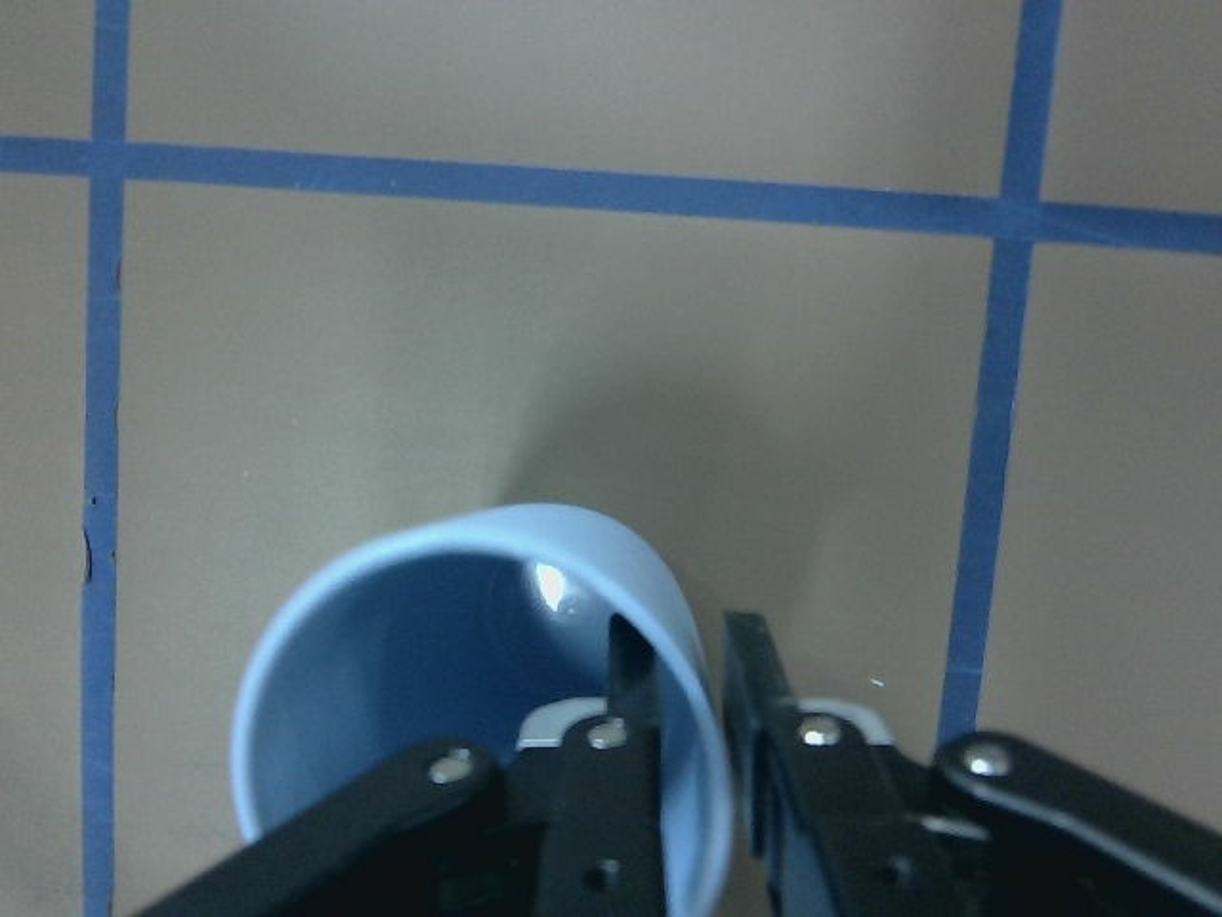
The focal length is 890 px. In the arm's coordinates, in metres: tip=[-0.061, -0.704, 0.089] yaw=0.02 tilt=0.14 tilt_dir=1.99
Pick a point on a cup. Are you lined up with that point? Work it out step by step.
Cup: pixel (455, 625)
Spot straight below the gripper: (690, 672)
Error right in the picture ≈ -0.058 m
Error up in the picture ≈ -0.007 m, after correcting for the viewing angle (in raw pixels, the point is above the landing spot)
Picture right, in the arm's axes = (cos(yaw), sin(yaw)) = (cos(0.02), sin(0.02)) = (1.000, 0.020)
Picture up, in the arm's axes = (-sin(yaw), cos(yaw)) = (-0.020, 1.000)
Move = error right × picture right + error up × picture up = -0.058 × (1.000, 0.020) + (-0.007) × (-0.020, 1.000) = (-0.058, -0.008) m
Goal = tip + move = (-0.061, -0.704) + (-0.058, -0.008) = (-0.119, -0.712) m
Length of the move = √((-0.058)² + (-0.008)²) = 0.059 m
Lined up (within 0.02 m)? 0.059 ≥ 0.02, so no
